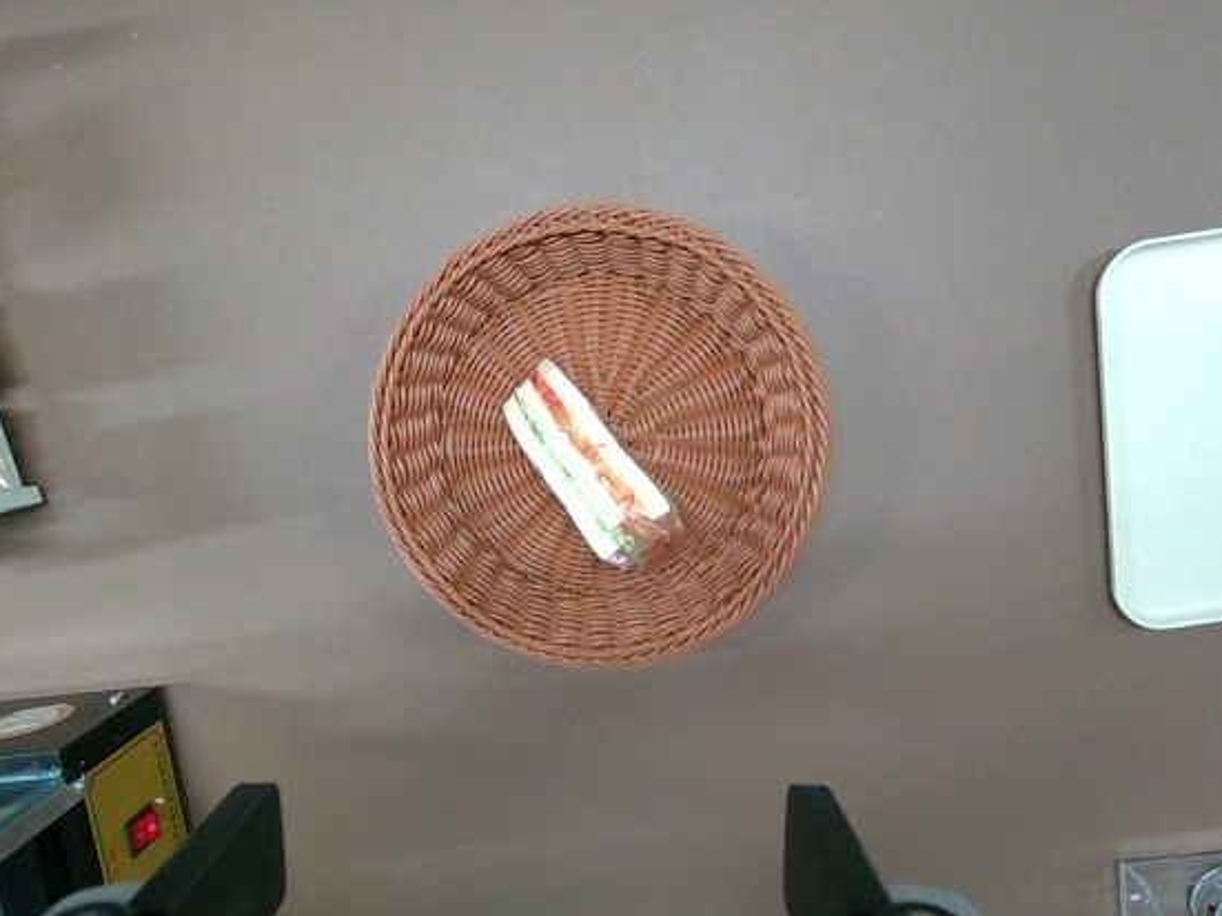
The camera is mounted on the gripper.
So how far away from us is the round reddish-brown wicker basket in this picture?
1: 123.5cm
2: 59.4cm
Answer:
2
For this image, determine the depth of the sandwich.
1: 51.5cm
2: 81.6cm
3: 129.5cm
4: 32.4cm
Answer:
1
Can you tell how far the cream tray is from the camera?
1: 29.9cm
2: 15.3cm
3: 7.9cm
4: 58.3cm
Answer:
4
